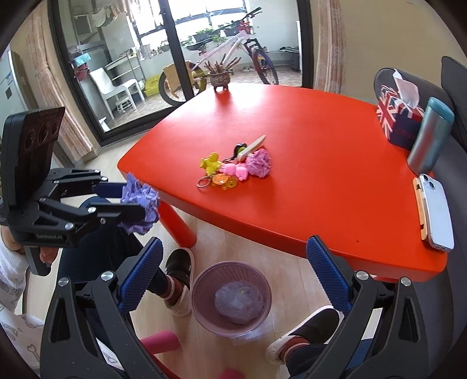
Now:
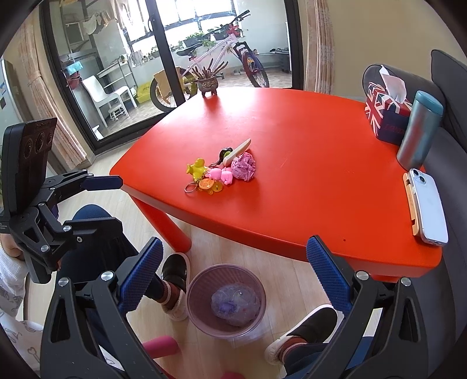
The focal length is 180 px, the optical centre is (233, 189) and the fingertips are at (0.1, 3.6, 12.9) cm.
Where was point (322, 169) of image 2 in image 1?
[336, 169]
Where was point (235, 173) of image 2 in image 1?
[251, 169]
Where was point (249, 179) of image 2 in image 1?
[264, 176]
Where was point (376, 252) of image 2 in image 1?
[387, 254]
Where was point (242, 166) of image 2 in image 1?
[258, 163]
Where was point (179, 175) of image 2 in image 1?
[191, 169]
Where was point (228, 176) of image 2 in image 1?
[243, 172]
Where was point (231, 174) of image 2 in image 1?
[246, 170]
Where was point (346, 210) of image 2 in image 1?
[359, 212]
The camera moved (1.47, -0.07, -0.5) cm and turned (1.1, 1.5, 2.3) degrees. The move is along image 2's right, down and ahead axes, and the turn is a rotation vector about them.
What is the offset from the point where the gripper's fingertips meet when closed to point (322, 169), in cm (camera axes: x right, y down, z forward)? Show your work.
Match in image 1: (336, 169)
Lens distortion: too large to triangulate
Depth by eye ≈ 27.2 cm
Right of the camera ≈ 14.8 cm
Down from the camera ≈ -3.3 cm
From the fingertips = (right, down, depth) - fingertips = (14.8, -3.3, 27.2) - (0.1, 3.6, 12.9) = (14.7, -6.9, 14.3) cm
If I closed now, would that point be between the fingertips? no
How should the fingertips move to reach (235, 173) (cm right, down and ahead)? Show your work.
Match in image 1: (251, 169)
Lens distortion: small
Without the rotation = (251, 169) rotated by (-1.1, -1.5, -2.3) degrees = (245, 172)
Disparity in x = 245 - 235 = 10 px
Pixels from centre = 245 - 233 = 12 px
Depth = (focal length * move right - pixels from centre * move ahead) / disparity = (180 * 1.47 - 12 * (-0.5)) / 10 = (264.6 - (-6)) / 10 = 270.6 / 10 = 27.1 cm
Right of the camera = (x - centre x) * depth / focal length = (235 - 233) * 27.1 / 180 = 0.3 cm
Down from the camera = (y - centre y) * depth / focal length = (173 - 189) * 27.1 / 180 = -2.4 cm
From the fingertips = (right, down, depth) - fingertips = (0.3, -2.4, 27.1) - (0.1, 3.6, 12.9) = (0.2, -6.0, 14.2) cm
If I closed now, would that point be between the fingertips? no
